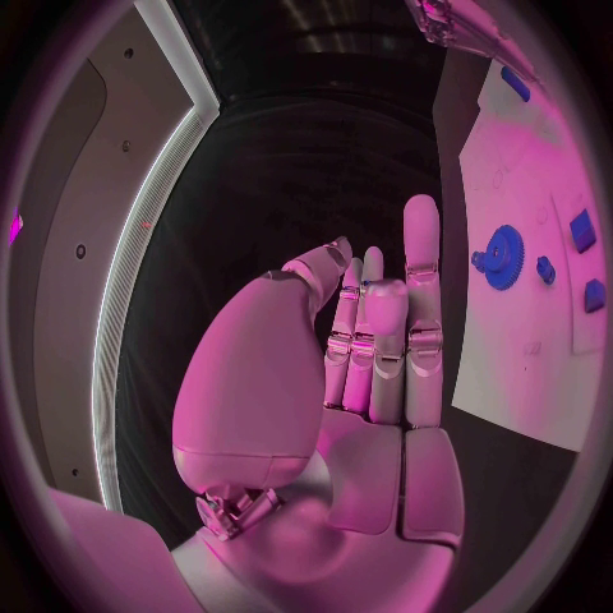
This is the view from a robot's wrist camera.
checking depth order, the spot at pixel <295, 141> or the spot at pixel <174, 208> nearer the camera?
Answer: Pretty sure it's the spot at pixel <295, 141>.
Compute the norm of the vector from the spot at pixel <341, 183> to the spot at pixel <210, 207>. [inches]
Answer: About 25.5 in apart.
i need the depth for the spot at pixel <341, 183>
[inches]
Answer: Its depth is about 24.0 in.
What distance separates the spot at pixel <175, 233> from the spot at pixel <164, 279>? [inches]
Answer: About 8.7 in.
